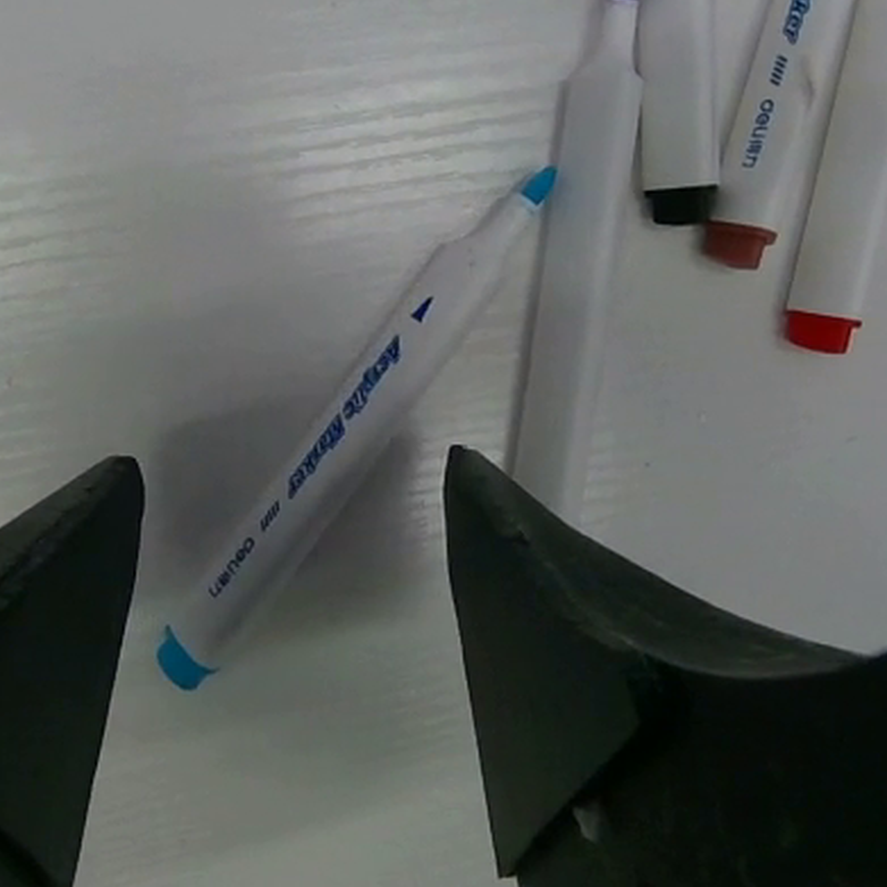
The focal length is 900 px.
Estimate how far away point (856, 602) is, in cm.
18.6
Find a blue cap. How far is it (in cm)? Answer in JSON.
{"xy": [173, 659], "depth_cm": 16.1}
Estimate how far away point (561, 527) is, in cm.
10.8
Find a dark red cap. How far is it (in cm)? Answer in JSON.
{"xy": [813, 332], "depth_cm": 17.0}
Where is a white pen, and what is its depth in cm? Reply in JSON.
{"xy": [445, 298], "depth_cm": 16.2}
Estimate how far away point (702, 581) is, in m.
0.180
